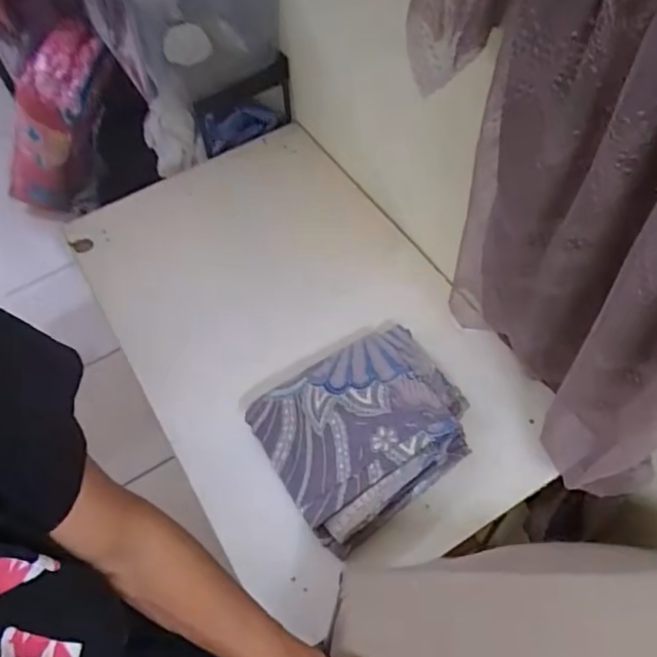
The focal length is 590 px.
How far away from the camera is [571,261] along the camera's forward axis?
1.994ft

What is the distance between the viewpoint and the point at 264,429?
2.589 ft

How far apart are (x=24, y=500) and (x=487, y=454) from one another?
1.857 feet

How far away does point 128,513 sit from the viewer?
1.357 ft

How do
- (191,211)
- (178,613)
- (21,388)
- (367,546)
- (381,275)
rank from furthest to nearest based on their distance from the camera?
(191,211) → (381,275) → (367,546) → (178,613) → (21,388)

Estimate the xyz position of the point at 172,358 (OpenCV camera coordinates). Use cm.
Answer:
(-36.9, 7.2, 140.5)

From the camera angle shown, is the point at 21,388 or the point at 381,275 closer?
the point at 21,388

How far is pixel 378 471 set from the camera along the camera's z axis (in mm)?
765

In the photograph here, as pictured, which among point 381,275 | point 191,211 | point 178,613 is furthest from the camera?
point 191,211

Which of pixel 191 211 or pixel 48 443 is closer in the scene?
pixel 48 443

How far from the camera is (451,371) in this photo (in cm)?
86.8

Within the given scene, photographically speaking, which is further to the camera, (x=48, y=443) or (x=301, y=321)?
(x=301, y=321)

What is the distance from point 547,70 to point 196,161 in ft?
2.606

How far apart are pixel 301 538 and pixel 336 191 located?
2.068 ft

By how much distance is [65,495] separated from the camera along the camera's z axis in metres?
0.408

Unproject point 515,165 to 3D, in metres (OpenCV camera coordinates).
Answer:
(0.192, -0.167, 0.607)

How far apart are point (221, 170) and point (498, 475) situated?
759mm

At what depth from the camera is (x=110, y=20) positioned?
3.076ft

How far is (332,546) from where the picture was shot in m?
0.734

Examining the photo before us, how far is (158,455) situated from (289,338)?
518 millimetres

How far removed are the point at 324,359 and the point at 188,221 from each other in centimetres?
57.2

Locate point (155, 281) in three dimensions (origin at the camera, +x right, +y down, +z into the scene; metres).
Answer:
(-0.396, -0.106, 1.355)

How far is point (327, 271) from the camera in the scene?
119.1cm
